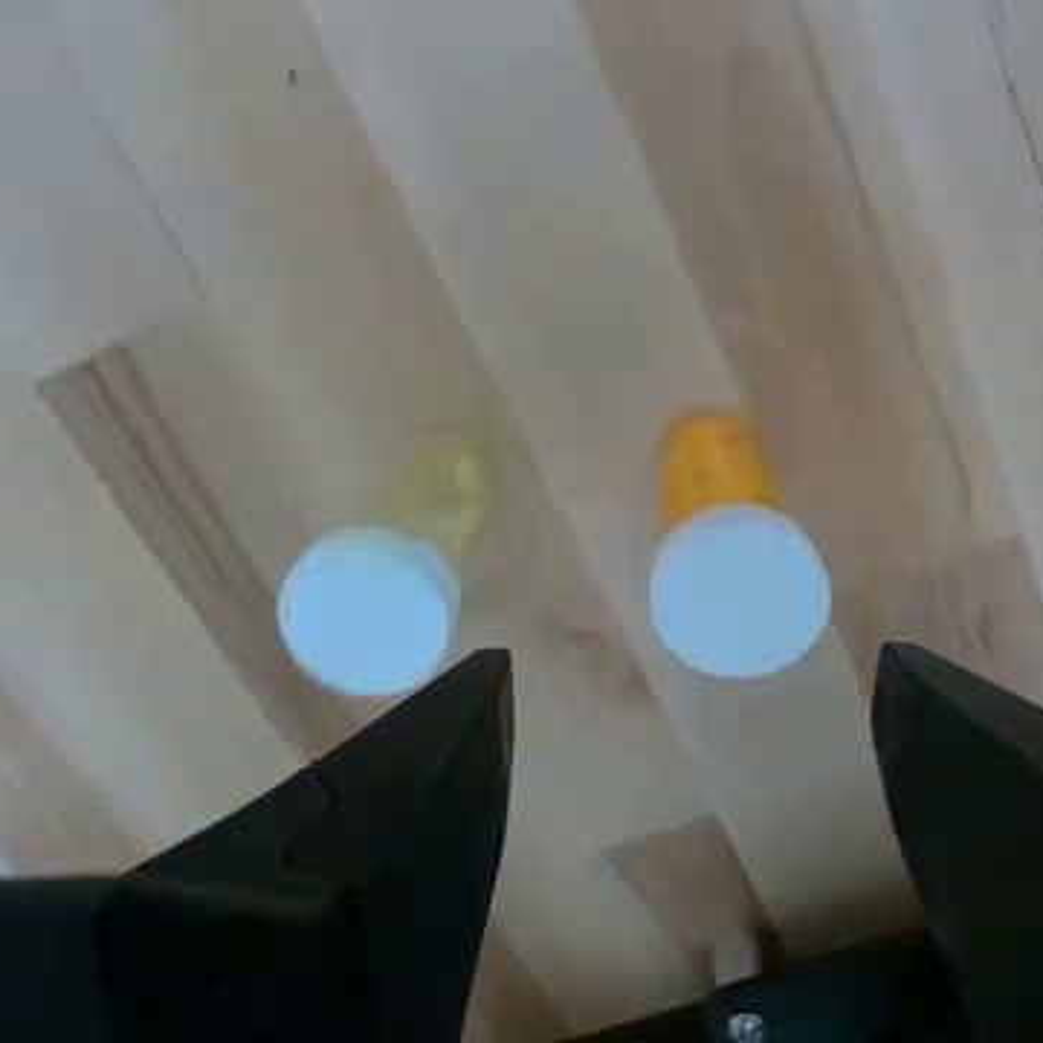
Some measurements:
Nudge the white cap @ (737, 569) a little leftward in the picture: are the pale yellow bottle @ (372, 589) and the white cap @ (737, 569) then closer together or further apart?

Closer together

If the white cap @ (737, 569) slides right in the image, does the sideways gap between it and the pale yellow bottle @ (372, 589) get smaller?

No

